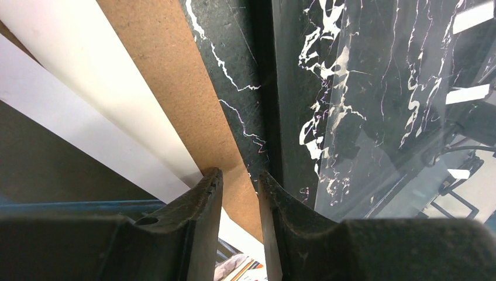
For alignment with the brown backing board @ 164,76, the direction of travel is left.
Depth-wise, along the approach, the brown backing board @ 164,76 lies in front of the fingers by 0.6 cm.
